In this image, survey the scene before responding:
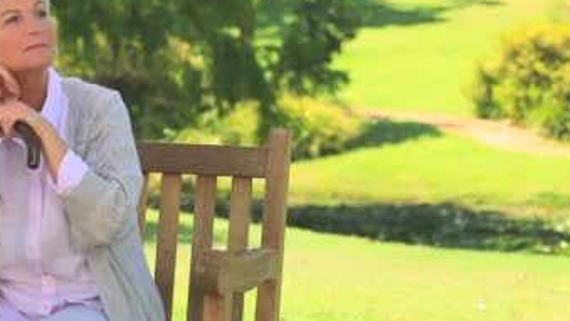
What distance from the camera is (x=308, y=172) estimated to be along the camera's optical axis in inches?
942

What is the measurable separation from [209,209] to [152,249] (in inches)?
326

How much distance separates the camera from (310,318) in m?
9.88

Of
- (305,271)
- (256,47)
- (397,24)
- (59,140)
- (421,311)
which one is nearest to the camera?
(59,140)

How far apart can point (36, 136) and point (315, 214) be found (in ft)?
53.2

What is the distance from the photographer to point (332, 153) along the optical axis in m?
25.4

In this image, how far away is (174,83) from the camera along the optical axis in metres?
23.0

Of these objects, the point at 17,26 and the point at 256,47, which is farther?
the point at 256,47

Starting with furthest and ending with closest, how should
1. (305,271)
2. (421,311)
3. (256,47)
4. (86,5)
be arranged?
(256,47), (86,5), (305,271), (421,311)

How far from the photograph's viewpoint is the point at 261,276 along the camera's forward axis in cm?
453

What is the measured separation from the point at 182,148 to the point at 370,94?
1032 inches

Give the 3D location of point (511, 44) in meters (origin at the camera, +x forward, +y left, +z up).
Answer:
(27.81, -3.36, 1.72)

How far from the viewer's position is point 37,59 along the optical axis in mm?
4443

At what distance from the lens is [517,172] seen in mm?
23706

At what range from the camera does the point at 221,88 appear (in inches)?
780

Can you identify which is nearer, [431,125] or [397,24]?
[431,125]

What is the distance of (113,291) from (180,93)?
17.3m

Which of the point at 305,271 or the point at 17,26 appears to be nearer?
the point at 17,26

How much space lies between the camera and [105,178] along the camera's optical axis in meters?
4.38

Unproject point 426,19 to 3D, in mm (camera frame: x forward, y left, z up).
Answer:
(40474, -3044, 3043)

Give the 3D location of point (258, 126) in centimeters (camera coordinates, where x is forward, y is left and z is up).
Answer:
(2148, 31, 38)

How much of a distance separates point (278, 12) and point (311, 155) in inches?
666

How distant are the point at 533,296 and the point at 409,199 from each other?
34.1 ft
